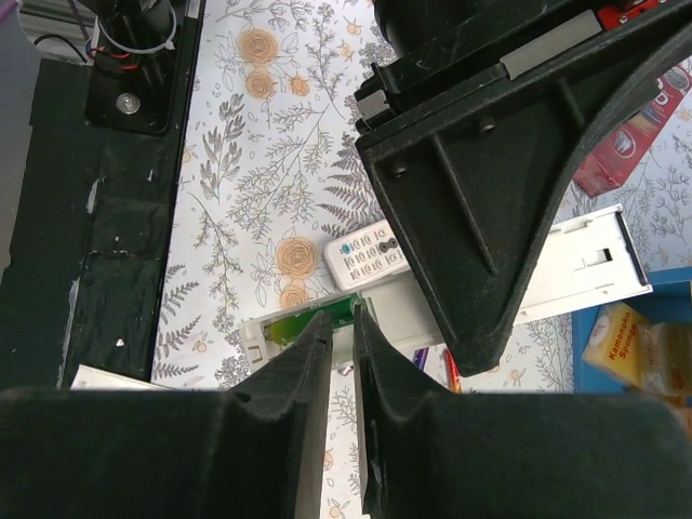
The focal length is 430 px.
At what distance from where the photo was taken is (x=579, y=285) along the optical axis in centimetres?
13.4

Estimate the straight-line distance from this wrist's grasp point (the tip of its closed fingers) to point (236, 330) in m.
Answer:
0.252

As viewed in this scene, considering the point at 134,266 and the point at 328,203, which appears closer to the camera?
the point at 134,266

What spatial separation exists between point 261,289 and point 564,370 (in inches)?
12.93

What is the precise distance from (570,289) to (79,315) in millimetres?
368

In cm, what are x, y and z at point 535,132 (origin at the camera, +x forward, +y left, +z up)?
(12.9, -5.8, 4.0)

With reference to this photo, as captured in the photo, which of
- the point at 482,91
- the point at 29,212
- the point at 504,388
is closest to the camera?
the point at 482,91

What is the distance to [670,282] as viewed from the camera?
35.3 cm

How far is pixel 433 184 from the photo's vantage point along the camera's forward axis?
0.457 ft

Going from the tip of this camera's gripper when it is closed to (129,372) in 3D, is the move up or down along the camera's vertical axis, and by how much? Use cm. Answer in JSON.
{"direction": "down", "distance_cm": 7.2}

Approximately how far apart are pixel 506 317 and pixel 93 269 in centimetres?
34.9

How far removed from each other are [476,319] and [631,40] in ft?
0.295

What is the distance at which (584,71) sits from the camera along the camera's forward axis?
4.77 inches

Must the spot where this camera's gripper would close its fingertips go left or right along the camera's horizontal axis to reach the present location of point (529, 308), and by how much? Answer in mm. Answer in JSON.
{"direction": "right", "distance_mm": 62}

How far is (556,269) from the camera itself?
13.6cm

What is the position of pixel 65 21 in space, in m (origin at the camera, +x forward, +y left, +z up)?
(0.506, 0.338, 0.293)

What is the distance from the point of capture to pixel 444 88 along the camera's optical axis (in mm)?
132

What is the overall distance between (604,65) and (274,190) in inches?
12.49

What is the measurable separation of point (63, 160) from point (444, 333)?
0.375 meters

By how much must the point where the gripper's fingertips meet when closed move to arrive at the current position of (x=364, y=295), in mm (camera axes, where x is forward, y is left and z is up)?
(12, -8, 7)

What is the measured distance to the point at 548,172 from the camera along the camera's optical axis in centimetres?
12.9

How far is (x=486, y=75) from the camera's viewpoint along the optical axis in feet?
0.401

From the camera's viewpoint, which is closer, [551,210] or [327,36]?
[551,210]

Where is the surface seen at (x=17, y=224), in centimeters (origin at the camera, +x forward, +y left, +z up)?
(35.0, 27.4, 3.3)

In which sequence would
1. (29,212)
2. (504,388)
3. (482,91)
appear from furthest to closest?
1. (504,388)
2. (29,212)
3. (482,91)

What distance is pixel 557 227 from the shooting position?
13.6 centimetres

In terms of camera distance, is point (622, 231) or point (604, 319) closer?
point (622, 231)
